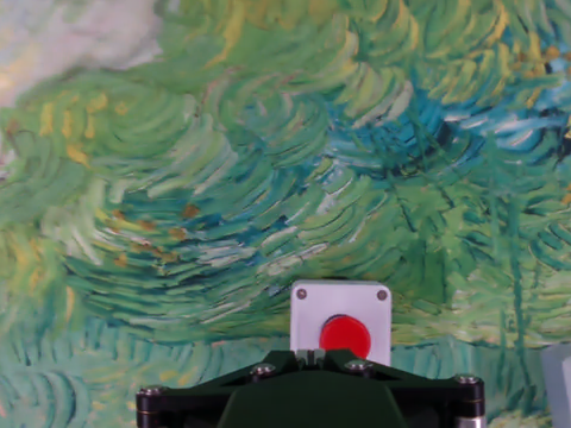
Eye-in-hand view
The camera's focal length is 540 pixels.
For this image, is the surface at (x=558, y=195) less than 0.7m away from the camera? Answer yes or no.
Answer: yes
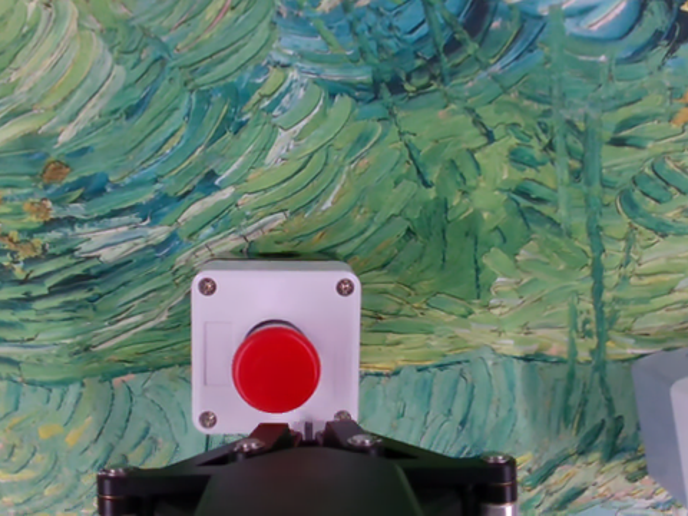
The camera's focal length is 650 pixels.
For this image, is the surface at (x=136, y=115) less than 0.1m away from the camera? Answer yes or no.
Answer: no
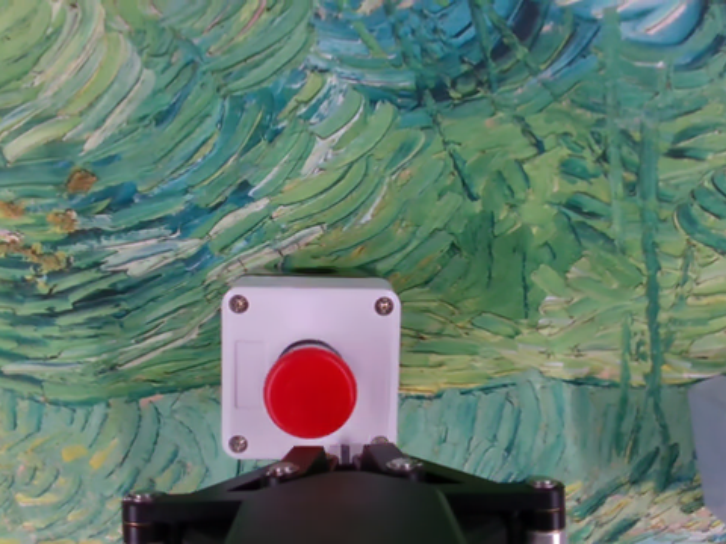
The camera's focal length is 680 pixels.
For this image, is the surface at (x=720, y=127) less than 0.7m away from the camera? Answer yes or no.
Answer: yes
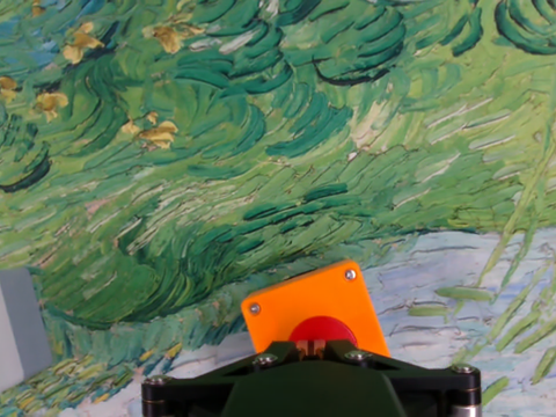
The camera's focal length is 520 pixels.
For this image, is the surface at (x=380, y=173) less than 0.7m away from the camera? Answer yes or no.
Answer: yes
